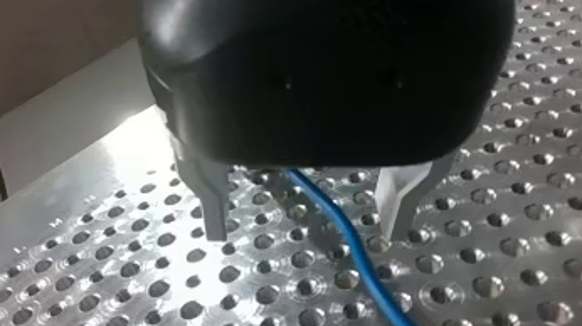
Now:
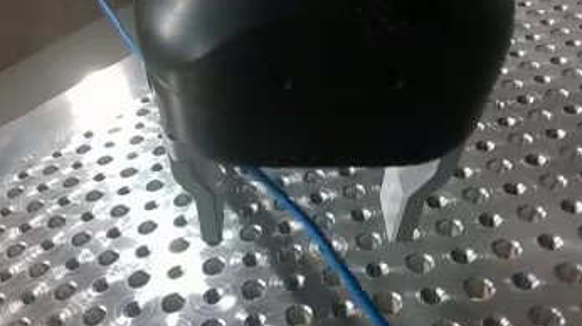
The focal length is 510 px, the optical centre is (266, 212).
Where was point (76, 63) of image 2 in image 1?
[103, 89]
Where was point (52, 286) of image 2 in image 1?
out of view
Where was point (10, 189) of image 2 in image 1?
[75, 233]
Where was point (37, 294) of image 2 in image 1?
out of view
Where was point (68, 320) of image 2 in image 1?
out of view
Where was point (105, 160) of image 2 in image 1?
[171, 198]
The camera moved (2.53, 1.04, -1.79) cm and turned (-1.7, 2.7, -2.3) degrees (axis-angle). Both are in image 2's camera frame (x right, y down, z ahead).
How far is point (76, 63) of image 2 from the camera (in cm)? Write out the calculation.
Same point in image 1: (103, 89)
Lens distortion: small
With the camera's turn undone = (103, 89) rotated by (1.7, -2.7, 2.3) degrees = (80, 64)
Shift in x = 80 - 76 = 4 px, too small to triangulate
Estimated depth: about 219.3 cm
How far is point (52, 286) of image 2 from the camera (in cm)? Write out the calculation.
Same point in image 1: out of view, so can't triangulate
Estimated depth: about 19.5 cm
